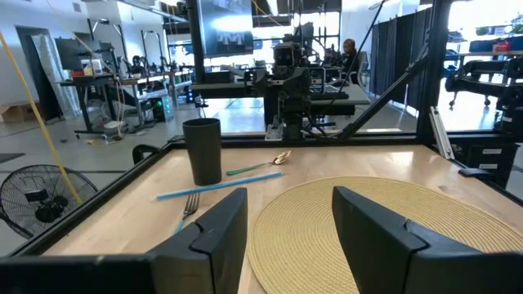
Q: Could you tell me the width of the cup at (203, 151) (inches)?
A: roughly 2.6 in
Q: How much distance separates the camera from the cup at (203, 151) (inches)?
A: roughly 20.7 in
